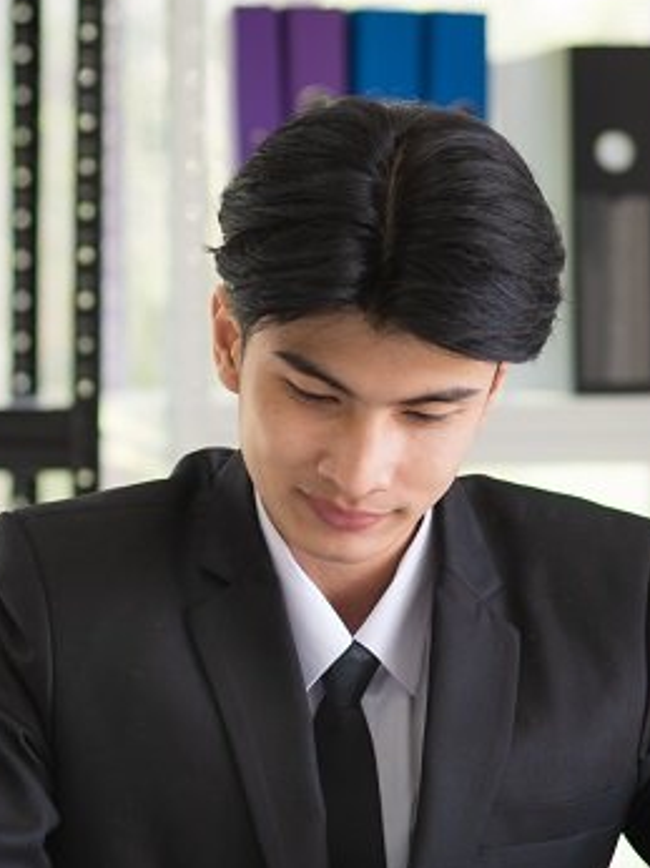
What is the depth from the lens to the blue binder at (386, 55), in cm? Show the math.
Edge pixels: (384, 10), (384, 99)
Actual size parallel to the image plane ≈ 8.7 cm
Size in pixels = 99 - 10 = 89 px
Focal length ≈ 2690 px
Depth = focal length * actual size / size in pixels = 2690 * 8.7 / 89 = 263.0 cm
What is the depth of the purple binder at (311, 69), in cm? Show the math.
Edge pixels: (293, 7), (297, 113)
Actual size parallel to the image plane ≈ 10.4 cm
Size in pixels = sqrt((297 - 293)^2 + (113 - 7)^2) = 106 px
Depth = focal length * actual size / size in pixels = 2690 * 10.4 / 106 = 263.9 cm
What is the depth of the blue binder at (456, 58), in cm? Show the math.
Edge pixels: (456, 12), (456, 107)
Actual size parallel to the image plane ≈ 9.4 cm
Size in pixels = 107 - 12 = 95 px
Depth = focal length * actual size / size in pixels = 2690 * 9.4 / 95 = 266.2 cm
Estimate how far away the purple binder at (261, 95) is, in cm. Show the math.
Edge pixels: (240, 6), (245, 161)
Actual size parallel to the image plane ≈ 15.1 cm
Size in pixels = sqrt((245 - 240)^2 + (161 - 6)^2) = 155 px
Depth = focal length * actual size / size in pixels = 2690 * 15.1 / 155 = 262.1 cm
